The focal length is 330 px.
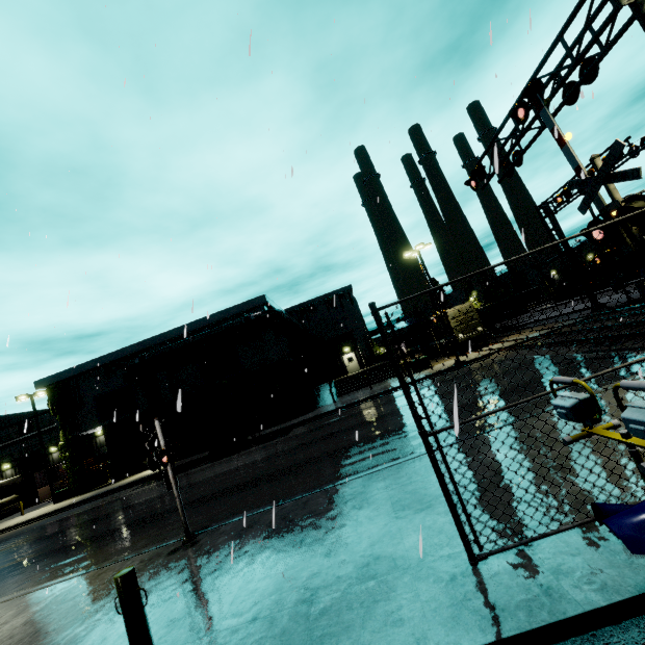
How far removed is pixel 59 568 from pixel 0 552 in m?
10.9

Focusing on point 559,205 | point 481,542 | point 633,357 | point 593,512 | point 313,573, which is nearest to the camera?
point 593,512

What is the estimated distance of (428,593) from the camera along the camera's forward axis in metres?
3.48

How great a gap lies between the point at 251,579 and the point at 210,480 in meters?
11.7

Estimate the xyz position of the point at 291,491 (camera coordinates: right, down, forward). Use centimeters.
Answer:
(-88, 480, 937)

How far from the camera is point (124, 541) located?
10.4 m

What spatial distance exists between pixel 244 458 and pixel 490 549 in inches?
638

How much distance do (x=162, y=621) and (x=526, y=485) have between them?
18.3 feet

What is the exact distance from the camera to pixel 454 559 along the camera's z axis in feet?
12.6

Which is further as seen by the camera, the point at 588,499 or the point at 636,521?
the point at 588,499

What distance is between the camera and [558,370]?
12.2 meters

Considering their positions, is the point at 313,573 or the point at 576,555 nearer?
the point at 576,555

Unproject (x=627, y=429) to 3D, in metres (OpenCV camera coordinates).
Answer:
(1.96, 0.69, 2.16)

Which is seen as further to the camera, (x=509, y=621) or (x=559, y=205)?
(x=559, y=205)

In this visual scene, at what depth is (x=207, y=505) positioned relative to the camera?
11190mm

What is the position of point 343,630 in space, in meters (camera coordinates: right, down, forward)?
(0.21, 3.15, 3.38)

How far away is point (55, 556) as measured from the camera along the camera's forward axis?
11.7m

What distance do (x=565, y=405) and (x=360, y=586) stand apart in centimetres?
315

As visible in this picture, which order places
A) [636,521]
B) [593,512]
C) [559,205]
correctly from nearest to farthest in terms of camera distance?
[636,521], [593,512], [559,205]

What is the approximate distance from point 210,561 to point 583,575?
580 centimetres

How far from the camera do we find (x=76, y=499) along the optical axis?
84.0 feet

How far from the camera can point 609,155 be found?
7.61 metres

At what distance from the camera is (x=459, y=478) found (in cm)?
586
